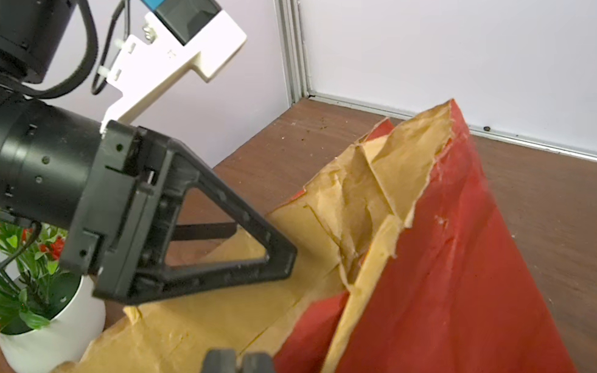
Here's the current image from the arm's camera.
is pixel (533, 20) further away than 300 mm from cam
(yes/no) Yes.
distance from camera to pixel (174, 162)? Approx. 18.2 cm.
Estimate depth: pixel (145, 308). Approx. 18.7 cm.
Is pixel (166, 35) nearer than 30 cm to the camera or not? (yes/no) Yes.
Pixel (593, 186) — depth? Approx. 57.3 cm.
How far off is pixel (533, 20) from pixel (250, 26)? Approx. 39.5 cm.
